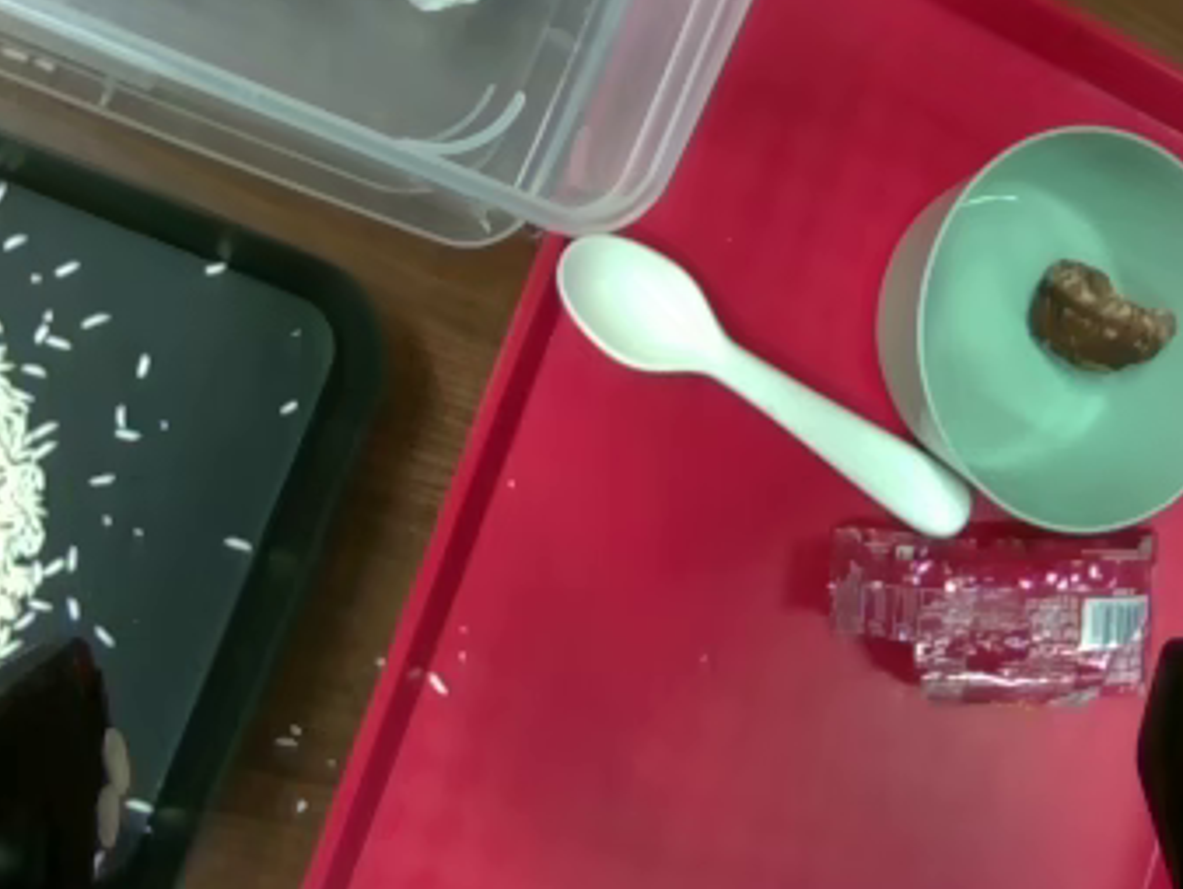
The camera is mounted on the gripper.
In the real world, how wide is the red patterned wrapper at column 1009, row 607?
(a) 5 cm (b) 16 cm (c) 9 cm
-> (a) 5 cm
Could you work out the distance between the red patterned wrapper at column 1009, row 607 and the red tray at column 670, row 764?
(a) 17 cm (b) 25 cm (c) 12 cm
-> (c) 12 cm
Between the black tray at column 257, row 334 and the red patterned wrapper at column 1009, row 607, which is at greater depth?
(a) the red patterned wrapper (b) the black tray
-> (a) the red patterned wrapper
